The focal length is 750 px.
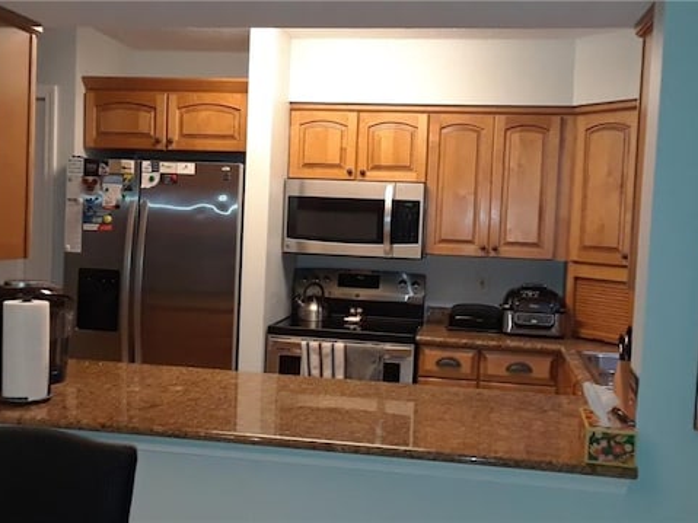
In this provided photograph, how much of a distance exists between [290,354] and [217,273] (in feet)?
1.84

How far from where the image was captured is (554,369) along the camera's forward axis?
3681 mm

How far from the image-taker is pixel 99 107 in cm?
415

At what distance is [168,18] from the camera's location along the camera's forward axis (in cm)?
212

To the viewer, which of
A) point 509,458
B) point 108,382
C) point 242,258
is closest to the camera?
point 509,458

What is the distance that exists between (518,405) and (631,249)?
588 mm

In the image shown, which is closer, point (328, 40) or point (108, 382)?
point (108, 382)

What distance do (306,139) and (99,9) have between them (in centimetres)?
210

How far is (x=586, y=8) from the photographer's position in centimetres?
189

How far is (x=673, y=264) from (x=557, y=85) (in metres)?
2.39

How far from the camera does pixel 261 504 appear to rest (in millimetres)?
2014

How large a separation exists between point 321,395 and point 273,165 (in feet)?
5.90

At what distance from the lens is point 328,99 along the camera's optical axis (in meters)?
4.10

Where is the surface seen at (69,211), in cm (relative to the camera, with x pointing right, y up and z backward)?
(-146, 26, -391)

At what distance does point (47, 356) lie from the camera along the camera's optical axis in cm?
214

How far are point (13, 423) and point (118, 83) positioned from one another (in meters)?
2.57

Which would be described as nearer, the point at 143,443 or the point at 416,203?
the point at 143,443

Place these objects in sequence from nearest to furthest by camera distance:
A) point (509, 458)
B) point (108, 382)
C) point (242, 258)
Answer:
point (509, 458) < point (108, 382) < point (242, 258)

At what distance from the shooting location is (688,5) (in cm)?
176

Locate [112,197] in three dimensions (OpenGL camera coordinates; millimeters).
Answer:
(-1213, 330, -3842)

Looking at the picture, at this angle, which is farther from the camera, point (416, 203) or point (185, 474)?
point (416, 203)

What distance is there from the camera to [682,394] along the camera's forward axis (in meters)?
1.82

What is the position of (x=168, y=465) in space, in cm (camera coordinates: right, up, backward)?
(-49, -56, -204)
